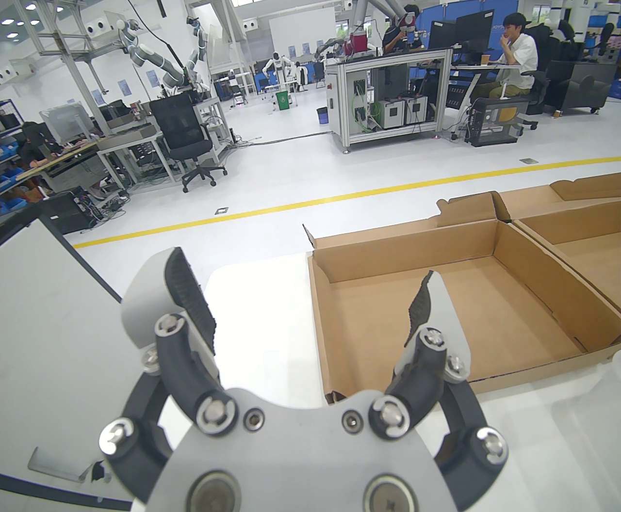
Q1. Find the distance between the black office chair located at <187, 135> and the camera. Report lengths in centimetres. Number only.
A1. 280.1

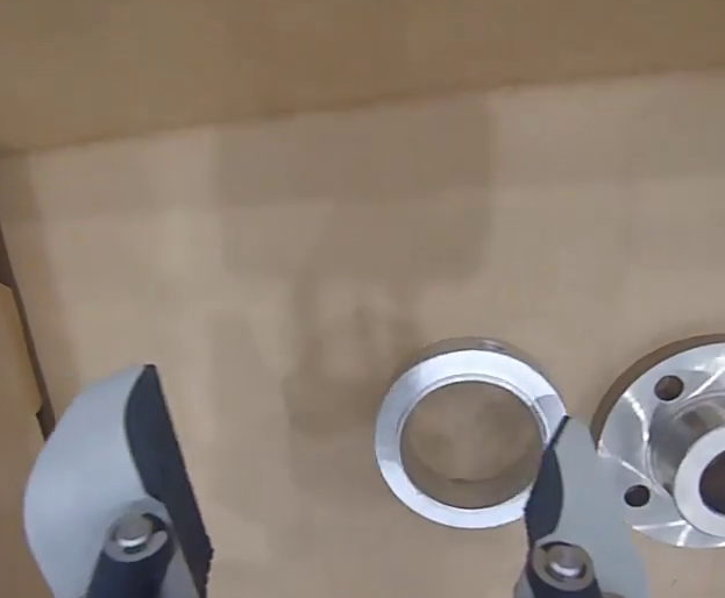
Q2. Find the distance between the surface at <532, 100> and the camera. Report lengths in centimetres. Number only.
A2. 13.7

